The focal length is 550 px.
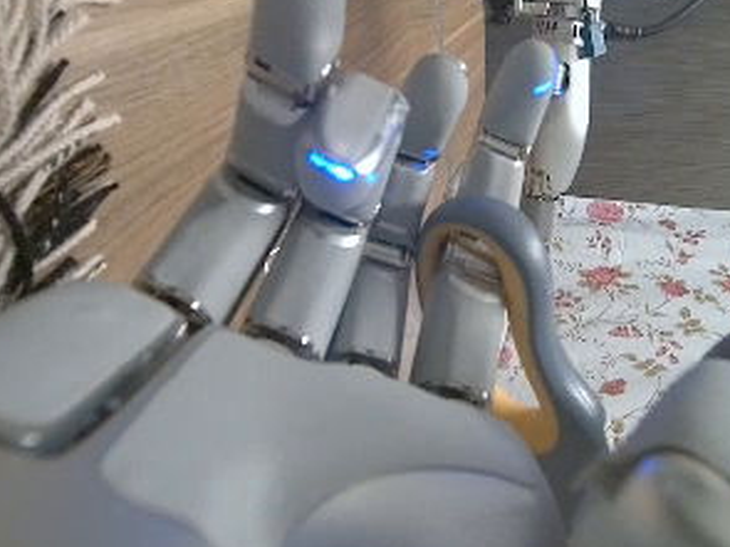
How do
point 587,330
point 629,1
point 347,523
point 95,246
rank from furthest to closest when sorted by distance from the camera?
1. point 629,1
2. point 587,330
3. point 95,246
4. point 347,523

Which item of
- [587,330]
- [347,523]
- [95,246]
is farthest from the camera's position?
[587,330]

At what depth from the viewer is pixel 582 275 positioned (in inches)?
42.21

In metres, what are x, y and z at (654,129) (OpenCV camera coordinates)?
(1.026, -0.468, 1.825)

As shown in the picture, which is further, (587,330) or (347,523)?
(587,330)

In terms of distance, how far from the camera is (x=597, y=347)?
92.7 centimetres

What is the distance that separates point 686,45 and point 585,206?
34.72 inches

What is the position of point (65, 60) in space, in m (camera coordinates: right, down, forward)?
(-0.120, -0.080, 0.231)

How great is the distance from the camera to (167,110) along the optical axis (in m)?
0.288

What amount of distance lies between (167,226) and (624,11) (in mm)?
1833

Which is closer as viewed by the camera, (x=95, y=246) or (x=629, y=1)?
(x=95, y=246)

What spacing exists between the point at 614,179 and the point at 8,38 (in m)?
2.077

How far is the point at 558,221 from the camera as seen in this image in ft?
3.823

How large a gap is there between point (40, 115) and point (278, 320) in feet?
0.612

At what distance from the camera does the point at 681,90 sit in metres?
1.713

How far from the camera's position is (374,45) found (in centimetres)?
48.9

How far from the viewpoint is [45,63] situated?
0.229m

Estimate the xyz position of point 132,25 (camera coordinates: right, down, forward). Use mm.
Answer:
(-108, -108, 263)

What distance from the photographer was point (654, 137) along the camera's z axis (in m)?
1.835

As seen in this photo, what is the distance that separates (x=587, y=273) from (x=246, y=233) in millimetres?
1086

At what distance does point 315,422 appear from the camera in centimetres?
6.9

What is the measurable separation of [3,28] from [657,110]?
6.552 feet
